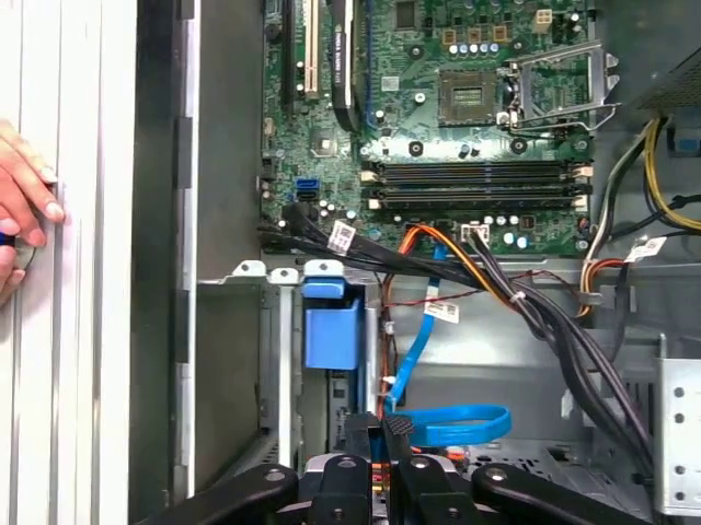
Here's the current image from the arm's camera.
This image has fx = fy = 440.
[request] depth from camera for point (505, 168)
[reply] 313 mm
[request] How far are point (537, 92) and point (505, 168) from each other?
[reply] 64 mm
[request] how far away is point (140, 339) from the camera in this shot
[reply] 185 mm
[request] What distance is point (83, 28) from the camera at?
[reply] 394 mm
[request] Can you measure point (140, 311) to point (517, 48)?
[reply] 313 mm
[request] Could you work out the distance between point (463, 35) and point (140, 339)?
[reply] 307 mm
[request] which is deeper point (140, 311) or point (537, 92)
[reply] Point (537, 92)
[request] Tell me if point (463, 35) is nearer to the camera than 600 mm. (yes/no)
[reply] Yes
